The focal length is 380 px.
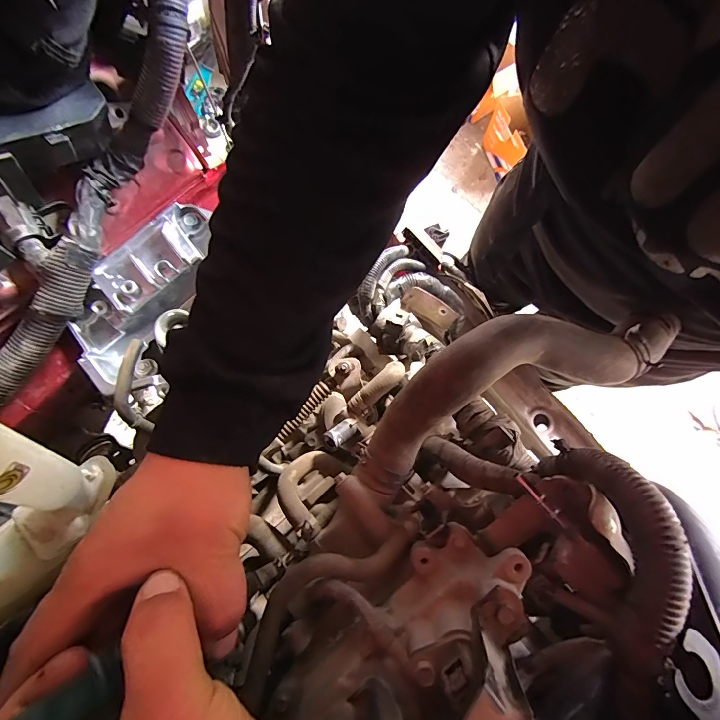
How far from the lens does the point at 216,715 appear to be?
0.15 meters

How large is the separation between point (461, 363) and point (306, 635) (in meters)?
0.24

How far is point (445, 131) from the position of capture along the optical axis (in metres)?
0.28

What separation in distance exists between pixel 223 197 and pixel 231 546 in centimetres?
22.0

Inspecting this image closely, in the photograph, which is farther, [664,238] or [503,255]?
[503,255]

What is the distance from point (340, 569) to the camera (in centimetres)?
26.8

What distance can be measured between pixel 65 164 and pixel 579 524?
54.1cm

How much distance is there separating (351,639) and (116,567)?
0.550 feet

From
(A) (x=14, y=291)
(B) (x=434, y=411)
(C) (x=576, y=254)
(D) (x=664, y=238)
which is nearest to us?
(D) (x=664, y=238)

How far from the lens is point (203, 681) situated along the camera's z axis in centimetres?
15.6

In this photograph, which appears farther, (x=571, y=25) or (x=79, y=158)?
(x=79, y=158)

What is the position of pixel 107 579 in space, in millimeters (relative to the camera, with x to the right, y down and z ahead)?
(-128, 111, 192)

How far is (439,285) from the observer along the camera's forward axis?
538 mm

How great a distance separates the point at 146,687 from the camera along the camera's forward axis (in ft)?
0.49

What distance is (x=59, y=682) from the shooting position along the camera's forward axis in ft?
0.59

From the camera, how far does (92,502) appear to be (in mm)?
248

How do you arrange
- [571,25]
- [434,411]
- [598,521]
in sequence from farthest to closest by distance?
[434,411] > [598,521] > [571,25]

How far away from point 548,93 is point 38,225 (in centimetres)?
46.5

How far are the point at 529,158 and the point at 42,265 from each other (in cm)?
57.1

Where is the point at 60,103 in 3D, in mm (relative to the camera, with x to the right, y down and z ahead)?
(-266, -228, 338)

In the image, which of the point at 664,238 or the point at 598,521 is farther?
the point at 598,521

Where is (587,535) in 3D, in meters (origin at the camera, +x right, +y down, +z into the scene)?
(0.149, 0.115, 0.249)

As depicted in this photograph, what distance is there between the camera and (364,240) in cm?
27.5
